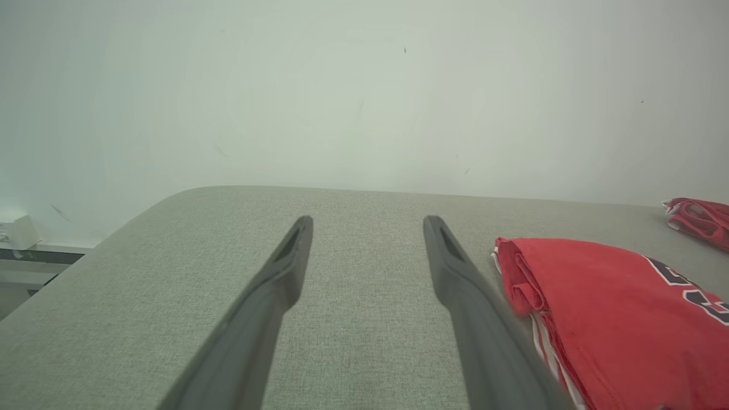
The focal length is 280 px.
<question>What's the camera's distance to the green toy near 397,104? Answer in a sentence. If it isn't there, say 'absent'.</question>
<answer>absent</answer>
